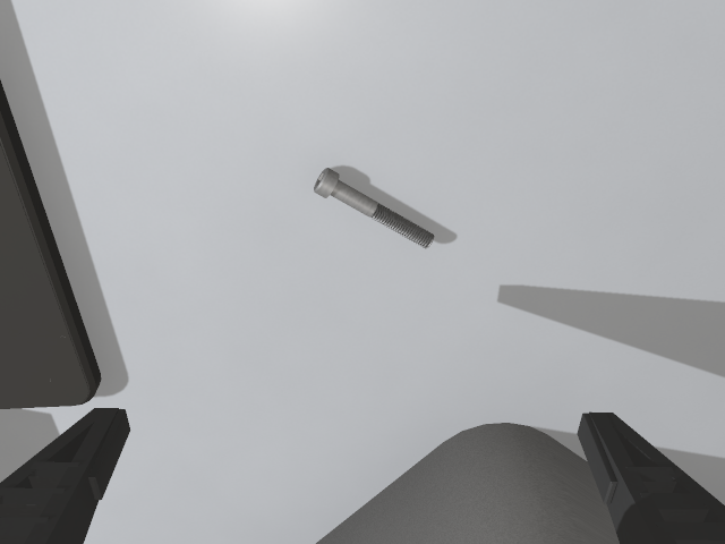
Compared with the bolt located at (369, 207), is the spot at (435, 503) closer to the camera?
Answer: No.
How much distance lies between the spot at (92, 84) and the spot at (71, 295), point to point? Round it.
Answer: 7 centimeters.
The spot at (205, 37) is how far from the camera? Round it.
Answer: 16 centimeters.
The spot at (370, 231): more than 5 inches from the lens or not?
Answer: Yes.
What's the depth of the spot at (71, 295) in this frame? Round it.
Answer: 20 centimeters.
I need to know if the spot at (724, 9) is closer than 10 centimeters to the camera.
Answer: No.
